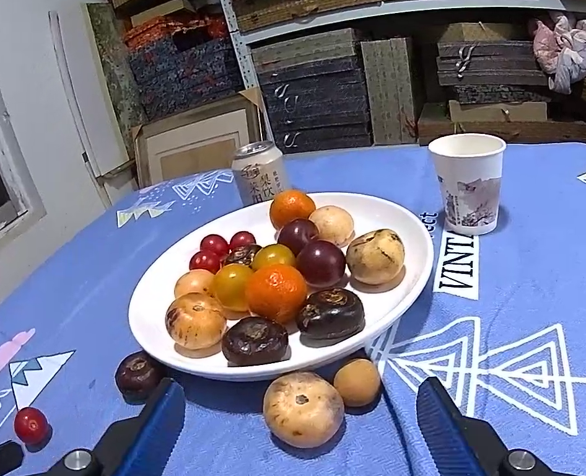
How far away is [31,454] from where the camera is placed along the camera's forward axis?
0.702ft

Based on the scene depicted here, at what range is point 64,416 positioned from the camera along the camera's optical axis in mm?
248

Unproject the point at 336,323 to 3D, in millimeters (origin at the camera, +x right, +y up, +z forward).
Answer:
(28, -54, 239)

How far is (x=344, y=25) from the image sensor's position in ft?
4.06

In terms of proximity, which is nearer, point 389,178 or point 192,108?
point 389,178

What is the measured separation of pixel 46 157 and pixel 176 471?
4.948ft

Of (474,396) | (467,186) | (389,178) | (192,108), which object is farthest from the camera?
(192,108)

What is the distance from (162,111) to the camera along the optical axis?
1.66 m

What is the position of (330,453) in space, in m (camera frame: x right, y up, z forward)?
(0.020, -0.116, 0.182)

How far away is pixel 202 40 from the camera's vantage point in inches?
62.82

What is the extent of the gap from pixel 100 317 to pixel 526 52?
53.23 inches

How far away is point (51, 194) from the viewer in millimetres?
1314

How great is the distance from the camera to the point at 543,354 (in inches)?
7.66

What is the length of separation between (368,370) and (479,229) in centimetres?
20.4

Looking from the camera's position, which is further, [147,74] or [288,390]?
[147,74]

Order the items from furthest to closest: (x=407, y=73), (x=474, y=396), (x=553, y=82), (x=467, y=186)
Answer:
(x=407, y=73), (x=553, y=82), (x=467, y=186), (x=474, y=396)

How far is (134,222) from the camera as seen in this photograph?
0.60 meters

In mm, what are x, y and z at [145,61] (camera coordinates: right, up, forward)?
(-681, 843, 1559)

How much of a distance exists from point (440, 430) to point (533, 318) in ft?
0.61

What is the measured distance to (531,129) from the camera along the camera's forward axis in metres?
1.08

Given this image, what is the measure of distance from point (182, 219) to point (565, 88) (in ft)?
3.75

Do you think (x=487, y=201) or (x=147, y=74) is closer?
(x=487, y=201)

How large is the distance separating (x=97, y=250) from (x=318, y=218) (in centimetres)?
38.3
